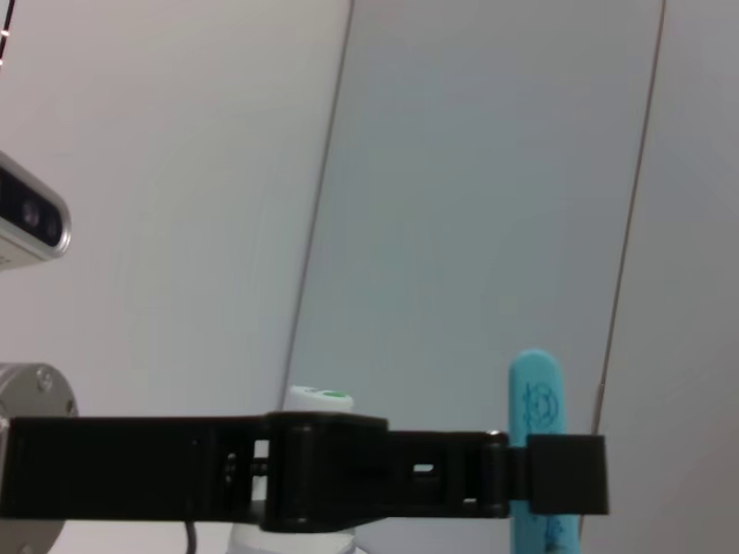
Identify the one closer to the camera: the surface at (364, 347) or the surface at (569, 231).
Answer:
The surface at (569, 231).
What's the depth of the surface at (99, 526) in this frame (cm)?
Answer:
59.5 centimeters.
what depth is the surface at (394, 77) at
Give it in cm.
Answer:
76.4 centimeters.
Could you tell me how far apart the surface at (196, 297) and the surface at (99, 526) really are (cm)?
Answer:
25.7 centimeters.
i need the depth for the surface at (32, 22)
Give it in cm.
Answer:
66.8 centimeters.
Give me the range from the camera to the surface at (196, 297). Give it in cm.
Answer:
76.5 centimeters.
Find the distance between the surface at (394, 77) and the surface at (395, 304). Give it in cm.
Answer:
25.3 centimeters.
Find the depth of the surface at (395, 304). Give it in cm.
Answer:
69.9 centimeters.
